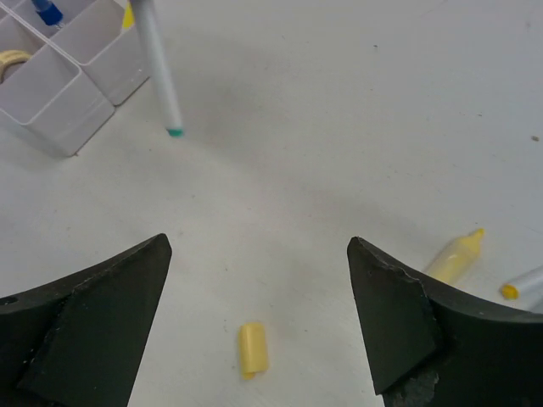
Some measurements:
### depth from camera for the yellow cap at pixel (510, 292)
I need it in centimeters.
27.3 centimeters

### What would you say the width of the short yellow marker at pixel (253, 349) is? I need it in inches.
0.9 inches

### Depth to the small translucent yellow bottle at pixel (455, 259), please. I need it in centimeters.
28.7 centimeters

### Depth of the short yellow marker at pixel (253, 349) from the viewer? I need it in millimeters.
280 millimeters

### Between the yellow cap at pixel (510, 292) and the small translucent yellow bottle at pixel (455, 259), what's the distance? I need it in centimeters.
4.9 centimeters

